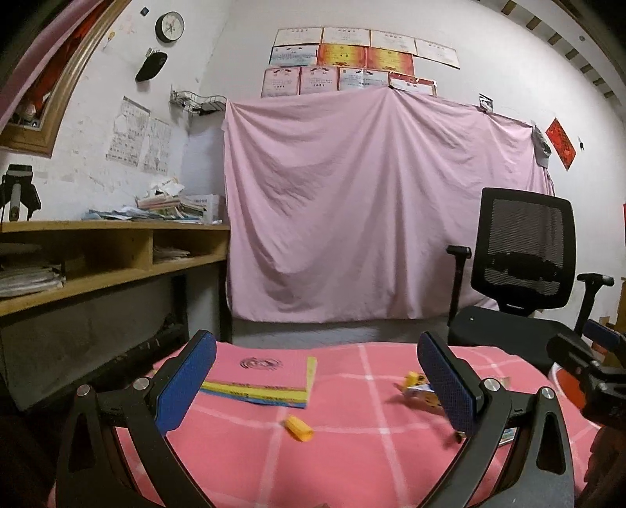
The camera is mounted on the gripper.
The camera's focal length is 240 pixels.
The image puts the point at (442, 307) at a depth of 101.4 cm.
The point at (361, 197) sits 102.7 cm from the camera.
Looking at the point at (286, 319) and the point at (131, 285), what sits nearer the lens is the point at (131, 285).
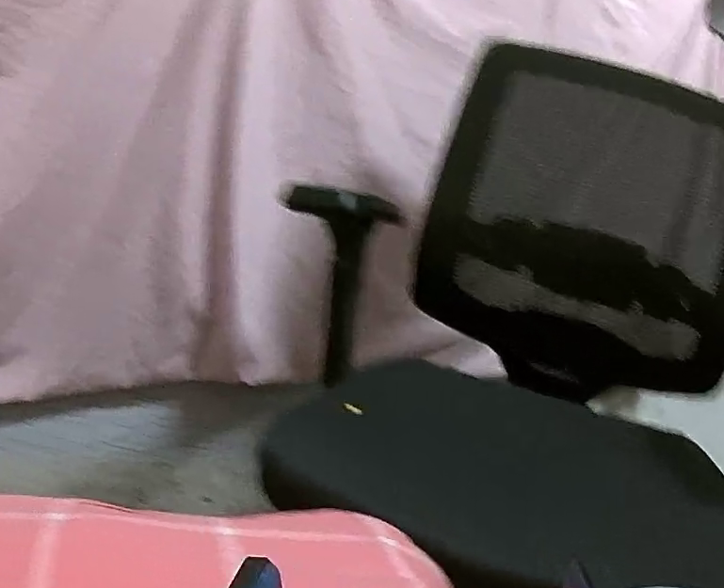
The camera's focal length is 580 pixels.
The image puts the point at (31, 547) at a depth of 25.6 cm.
The point at (426, 83) sits 97.9 cm from the camera.
Looking at the point at (212, 266) and the point at (472, 560), what sits nearer the lens is the point at (472, 560).
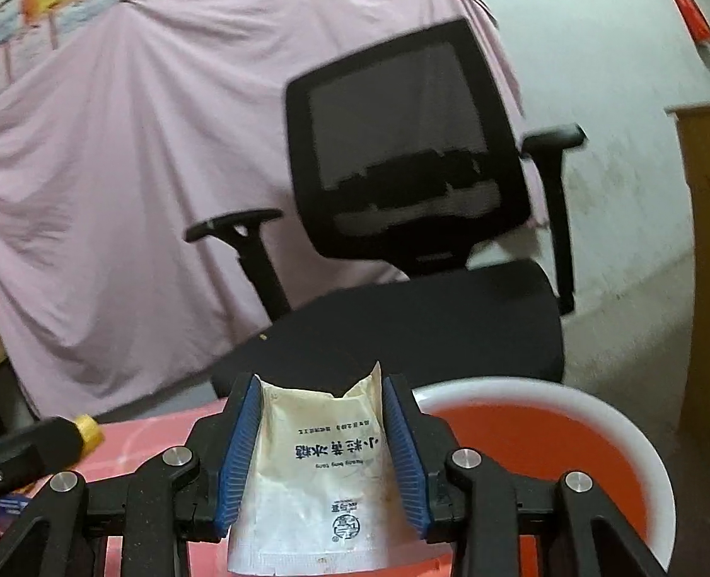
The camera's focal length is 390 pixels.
The image puts the point at (395, 183) at a depth of 74.3 cm.
The point at (388, 173) sits 74.0 cm from the camera.
Looking at the point at (118, 294) and the point at (635, 325), what sits nearer the lens is the point at (118, 294).
